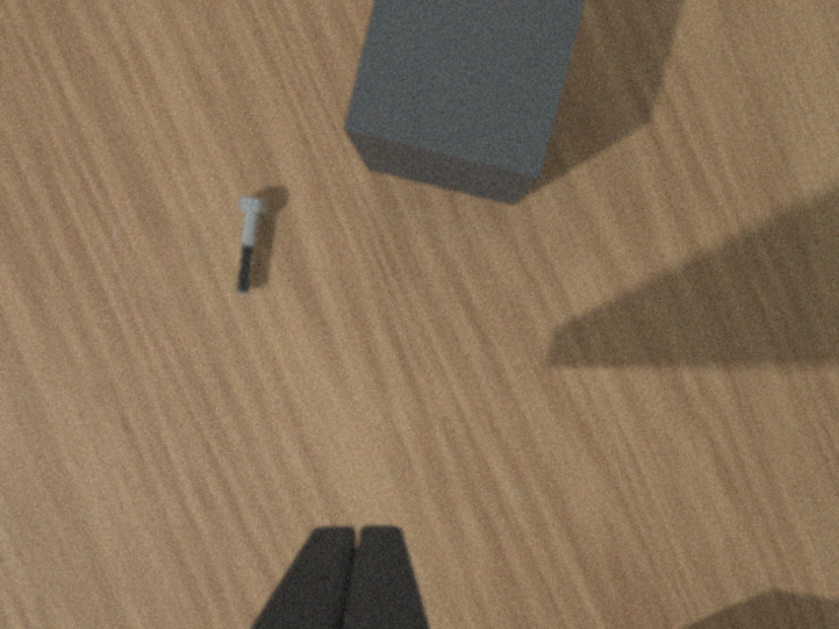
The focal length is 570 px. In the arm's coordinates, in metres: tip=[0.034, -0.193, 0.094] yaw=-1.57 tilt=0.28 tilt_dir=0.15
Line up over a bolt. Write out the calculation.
Bolt: at (249, 238)
Spot straight below the gripper: (388, 450)
Error right in the picture ≈ -0.033 m
Error up in the picture ≈ 0.056 m
Picture right, in the arm's axes = (cos(yaw), sin(yaw)) = (cos(-1.57), sin(-1.57)) = (0.001, -1.000)
Picture up, in the arm's axes = (-sin(yaw), cos(yaw)) = (1.000, 0.001)
Move = error right * picture right + error up * picture up = -0.033 * (0.001, -1.000) + 0.056 * (1.000, 0.001) = (0.056, 0.033) m
New position = tip + move = (0.034, -0.193) + (0.056, 0.033) = (0.090, -0.160) m
Length of the move = sqrt(0.056^2 + 0.033^2) = 0.065 m
Lined up to begin with (within 0.02 m)? 0.065 >= 0.02, so no
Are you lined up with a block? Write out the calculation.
Block: at (461, 90)
Spot straight below the gripper: (388, 450)
Error right in the picture ≈ 0.019 m
Error up in the picture ≈ 0.080 m
Picture right, in the arm's axes = (cos(yaw), sin(yaw)) = (cos(-1.57), sin(-1.57)) = (0.001, -1.000)
Picture up, in the arm's axes = (-sin(yaw), cos(yaw)) = (1.000, 0.001)
Move = error right * picture right + error up * picture up = 0.019 * (0.001, -1.000) + 0.080 * (1.000, 0.001) = (0.080, -0.019) m
New position = tip + move = (0.034, -0.193) + (0.080, -0.019) = (0.114, -0.212) m
Length of the move = sqrt(0.080^2 + (-0.019)^2) = 0.082 m
Lined up (within 0.02 m)? 0.082 >= 0.02, so no
